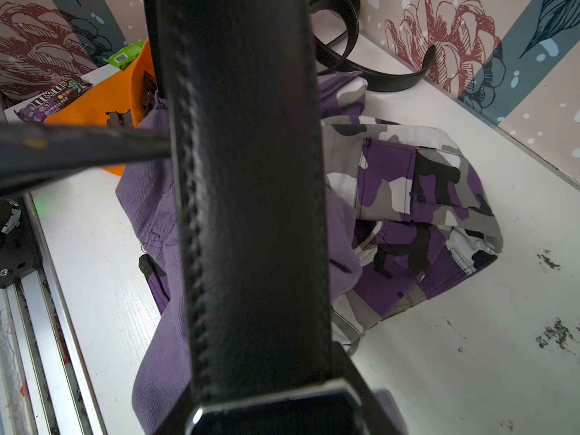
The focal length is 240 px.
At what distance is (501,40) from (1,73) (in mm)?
932

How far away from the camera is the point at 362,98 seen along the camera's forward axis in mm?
385

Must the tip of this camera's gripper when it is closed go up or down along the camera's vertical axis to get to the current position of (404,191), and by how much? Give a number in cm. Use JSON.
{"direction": "up", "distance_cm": 8.0}

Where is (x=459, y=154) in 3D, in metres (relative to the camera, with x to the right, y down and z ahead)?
(0.228, -0.080, 0.342)

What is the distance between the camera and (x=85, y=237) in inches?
13.77

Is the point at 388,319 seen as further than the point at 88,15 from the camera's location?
No

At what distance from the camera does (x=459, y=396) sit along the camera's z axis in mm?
294

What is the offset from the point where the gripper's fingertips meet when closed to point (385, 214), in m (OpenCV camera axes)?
(0.123, -0.053, 0.217)

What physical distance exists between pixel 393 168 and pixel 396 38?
1.296 feet

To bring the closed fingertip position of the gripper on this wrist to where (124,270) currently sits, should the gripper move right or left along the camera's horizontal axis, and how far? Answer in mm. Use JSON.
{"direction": "left", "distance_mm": 230}

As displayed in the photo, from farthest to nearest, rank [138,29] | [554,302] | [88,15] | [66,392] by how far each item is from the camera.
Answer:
[138,29] → [88,15] → [554,302] → [66,392]

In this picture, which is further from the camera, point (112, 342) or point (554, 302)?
point (554, 302)

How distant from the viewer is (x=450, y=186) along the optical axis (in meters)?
0.33

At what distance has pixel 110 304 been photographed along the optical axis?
0.32 meters

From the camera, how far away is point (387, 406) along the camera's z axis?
11.21 inches

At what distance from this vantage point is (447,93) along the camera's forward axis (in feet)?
1.72

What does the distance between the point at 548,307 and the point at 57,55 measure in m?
0.95

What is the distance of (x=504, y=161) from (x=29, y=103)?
85.8 centimetres

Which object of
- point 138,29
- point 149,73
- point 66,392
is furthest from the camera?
point 138,29

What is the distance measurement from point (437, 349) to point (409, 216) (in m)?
0.16

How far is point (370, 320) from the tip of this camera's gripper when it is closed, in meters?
0.23

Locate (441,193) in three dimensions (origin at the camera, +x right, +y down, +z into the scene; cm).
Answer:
(19.1, -2.9, 32.1)

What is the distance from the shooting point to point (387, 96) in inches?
19.01

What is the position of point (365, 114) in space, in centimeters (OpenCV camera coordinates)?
(14.0, -18.1, 46.4)

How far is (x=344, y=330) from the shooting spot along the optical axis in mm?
282

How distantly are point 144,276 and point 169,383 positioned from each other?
14.2 centimetres

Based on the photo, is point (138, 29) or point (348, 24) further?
point (138, 29)
